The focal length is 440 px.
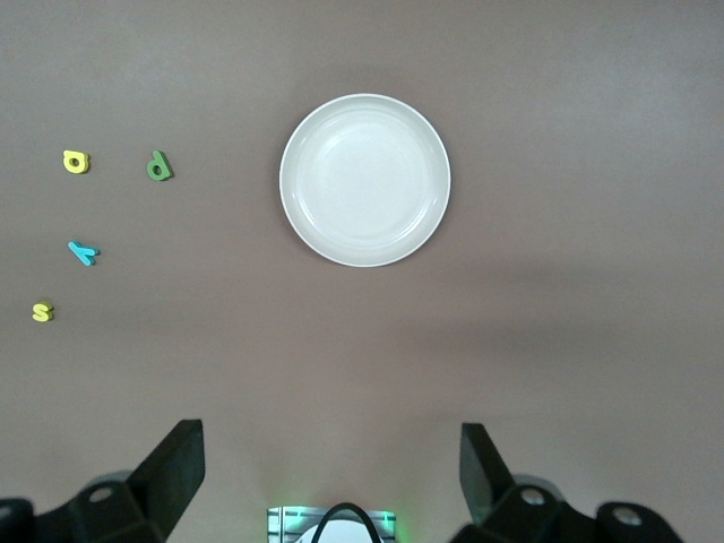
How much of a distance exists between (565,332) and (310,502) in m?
0.449

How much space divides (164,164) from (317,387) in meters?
0.347

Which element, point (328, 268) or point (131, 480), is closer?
point (131, 480)

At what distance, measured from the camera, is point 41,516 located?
0.342ft

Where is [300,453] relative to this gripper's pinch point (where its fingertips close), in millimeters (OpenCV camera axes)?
(-83, 202, 472)

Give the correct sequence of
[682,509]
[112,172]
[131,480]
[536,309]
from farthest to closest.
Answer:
[682,509] > [536,309] > [112,172] > [131,480]

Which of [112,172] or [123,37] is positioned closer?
[123,37]

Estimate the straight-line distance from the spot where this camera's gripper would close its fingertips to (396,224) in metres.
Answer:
0.398

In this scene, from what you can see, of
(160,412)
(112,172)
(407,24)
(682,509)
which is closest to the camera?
(407,24)

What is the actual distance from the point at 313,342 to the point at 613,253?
406mm

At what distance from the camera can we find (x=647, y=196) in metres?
0.539

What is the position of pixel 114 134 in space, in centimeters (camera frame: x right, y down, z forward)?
(-29.6, -16.5, 51.3)

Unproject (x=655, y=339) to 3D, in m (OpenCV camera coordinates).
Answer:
(0.396, 0.091, 0.591)

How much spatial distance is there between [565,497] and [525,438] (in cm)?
12.6

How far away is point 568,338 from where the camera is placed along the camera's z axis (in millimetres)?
589

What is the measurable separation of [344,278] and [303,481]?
0.321 m

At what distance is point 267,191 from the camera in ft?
1.750

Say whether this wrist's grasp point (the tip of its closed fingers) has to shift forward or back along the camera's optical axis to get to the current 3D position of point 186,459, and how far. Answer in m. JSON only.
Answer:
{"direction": "back", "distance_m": 0.029}

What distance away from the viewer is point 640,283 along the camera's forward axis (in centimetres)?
56.9

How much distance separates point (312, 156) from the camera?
1.692ft

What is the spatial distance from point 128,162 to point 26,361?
1.041 ft

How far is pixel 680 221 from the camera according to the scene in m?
0.548

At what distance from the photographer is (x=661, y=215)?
546 millimetres

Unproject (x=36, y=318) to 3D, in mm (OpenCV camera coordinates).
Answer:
(-426, 59, 563)

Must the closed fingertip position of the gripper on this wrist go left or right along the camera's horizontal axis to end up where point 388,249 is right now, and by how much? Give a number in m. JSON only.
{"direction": "right", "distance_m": 0.040}

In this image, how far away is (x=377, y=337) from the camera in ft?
1.924

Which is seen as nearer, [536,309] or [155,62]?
[155,62]
